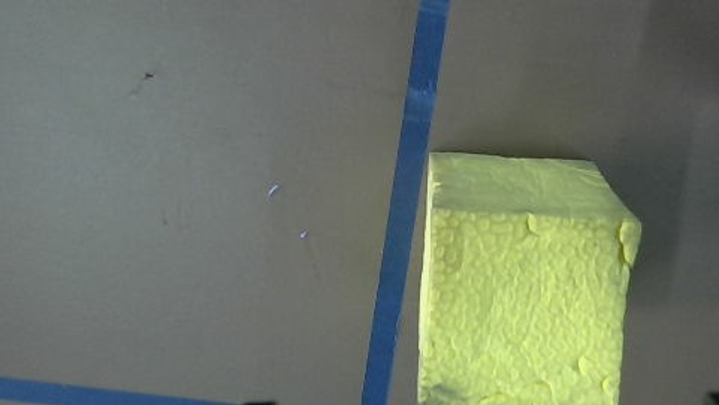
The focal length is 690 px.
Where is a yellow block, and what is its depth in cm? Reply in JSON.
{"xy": [520, 290], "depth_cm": 18.8}
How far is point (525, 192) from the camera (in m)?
0.208
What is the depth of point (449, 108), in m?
0.243
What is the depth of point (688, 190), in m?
0.252
